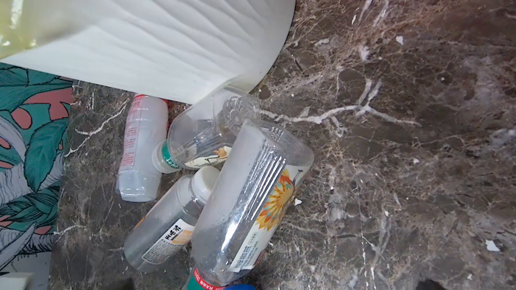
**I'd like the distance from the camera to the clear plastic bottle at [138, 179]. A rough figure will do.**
~35 cm

